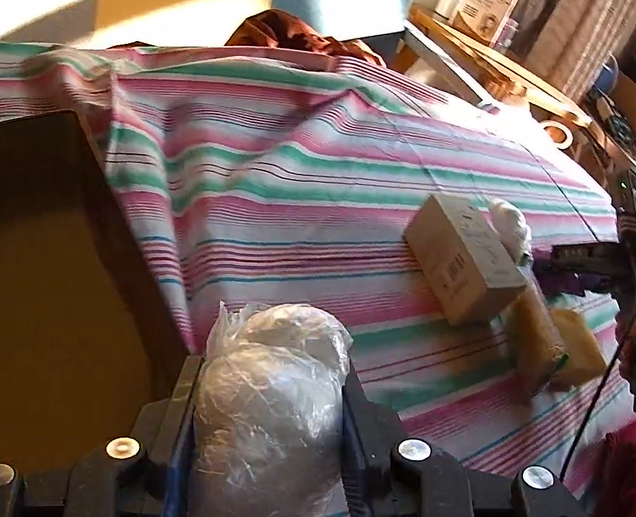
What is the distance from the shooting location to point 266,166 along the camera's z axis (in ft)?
1.087

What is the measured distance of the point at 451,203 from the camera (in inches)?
13.14

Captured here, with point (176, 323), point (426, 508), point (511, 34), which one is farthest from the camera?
point (511, 34)

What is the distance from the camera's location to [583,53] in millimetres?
1286

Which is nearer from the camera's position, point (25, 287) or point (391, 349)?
point (25, 287)

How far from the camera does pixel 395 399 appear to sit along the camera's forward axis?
24.8 centimetres

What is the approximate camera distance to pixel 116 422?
179 millimetres

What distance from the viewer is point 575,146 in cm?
164.6

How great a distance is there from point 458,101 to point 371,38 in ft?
1.486

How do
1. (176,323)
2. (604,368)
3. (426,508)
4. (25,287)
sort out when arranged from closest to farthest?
(426,508), (176,323), (25,287), (604,368)

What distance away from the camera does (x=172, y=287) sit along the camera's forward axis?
0.772 ft

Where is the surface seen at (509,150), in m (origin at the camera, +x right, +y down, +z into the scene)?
(0.318, -0.173, 0.623)

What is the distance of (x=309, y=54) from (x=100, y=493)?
0.543 meters

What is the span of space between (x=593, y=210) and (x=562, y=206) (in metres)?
0.135

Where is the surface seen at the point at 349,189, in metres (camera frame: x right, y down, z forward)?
(0.029, -0.062, 0.376)

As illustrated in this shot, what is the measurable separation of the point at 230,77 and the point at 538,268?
383 millimetres

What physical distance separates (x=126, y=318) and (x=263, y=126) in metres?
0.245

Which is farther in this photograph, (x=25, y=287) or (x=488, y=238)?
(x=488, y=238)

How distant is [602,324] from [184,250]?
0.460 metres

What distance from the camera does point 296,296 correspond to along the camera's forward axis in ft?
0.886

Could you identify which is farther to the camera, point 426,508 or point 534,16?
point 534,16

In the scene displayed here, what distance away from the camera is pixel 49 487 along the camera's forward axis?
6.0 centimetres

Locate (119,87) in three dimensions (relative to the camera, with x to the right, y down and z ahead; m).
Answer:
(-0.181, -0.161, 0.337)
